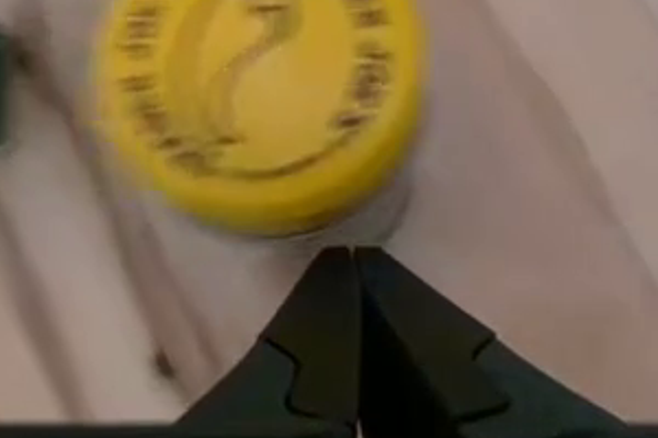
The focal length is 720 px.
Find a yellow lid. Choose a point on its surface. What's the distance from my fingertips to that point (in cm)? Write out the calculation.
Where the fingertips would meet: at (360, 280), depth: about 10.9 cm
Yellow lid: at (257, 71), depth: about 10.0 cm
Ahead = object depth - fingertip depth = 10.0 - 10.9 = -0.9 cm
Right of the fingertips: about -1.5 cm
Down from the fingertips: about -3.1 cm
Distance = sqrt(ahead^2 + right^2 + down^2) = sqrt((-0.9)^2 + (-1.5)^2 + (-3.1)^2) = 3.6 cm
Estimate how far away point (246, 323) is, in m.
0.204
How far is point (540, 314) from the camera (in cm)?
19.4
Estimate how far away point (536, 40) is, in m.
0.208
